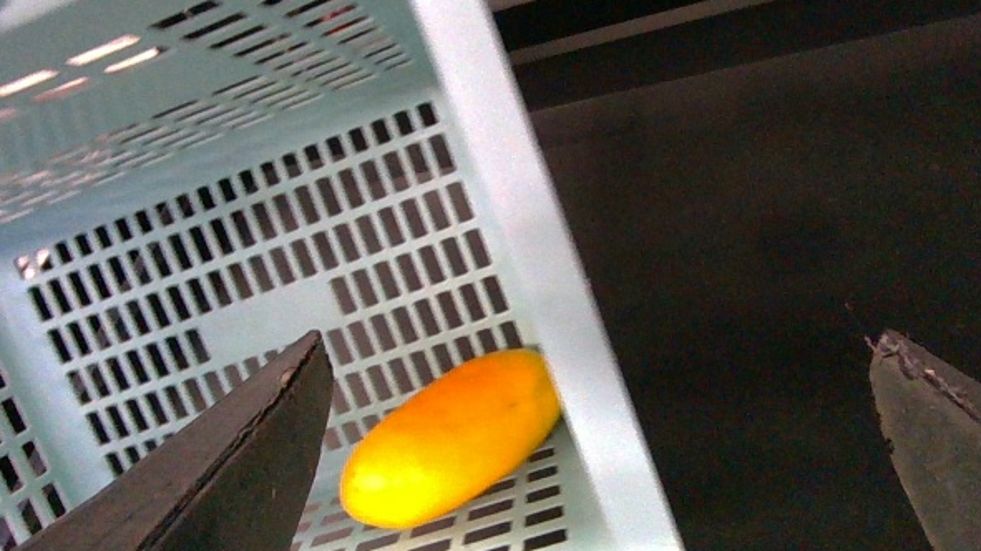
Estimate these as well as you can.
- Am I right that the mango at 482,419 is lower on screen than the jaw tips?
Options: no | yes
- yes
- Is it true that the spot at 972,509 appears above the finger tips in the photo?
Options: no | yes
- no
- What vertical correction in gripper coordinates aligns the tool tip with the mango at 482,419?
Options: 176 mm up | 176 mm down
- 176 mm down
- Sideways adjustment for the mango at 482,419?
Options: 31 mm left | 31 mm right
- 31 mm left
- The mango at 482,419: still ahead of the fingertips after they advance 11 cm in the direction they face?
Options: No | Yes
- Yes
